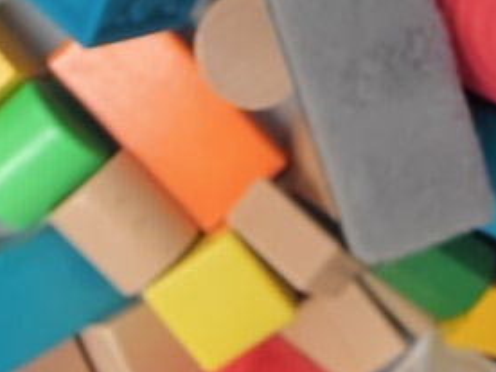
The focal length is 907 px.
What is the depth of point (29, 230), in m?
0.382
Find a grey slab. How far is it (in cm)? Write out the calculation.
Pixel: (365, 53)
Endpoints: (291, 77), (444, 30)
Span in the image = √((444 - 291)² + (77 - 30)²) = 160 px
Physical span ≈ 5.2 cm
Distance from the camera = focal length · physical span / span in the image = 907 · 5.2 / 160 = 29.5 cm
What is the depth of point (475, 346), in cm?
36.9
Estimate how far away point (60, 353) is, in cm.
39.3
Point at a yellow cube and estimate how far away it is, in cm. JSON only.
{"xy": [220, 297], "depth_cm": 36.1}
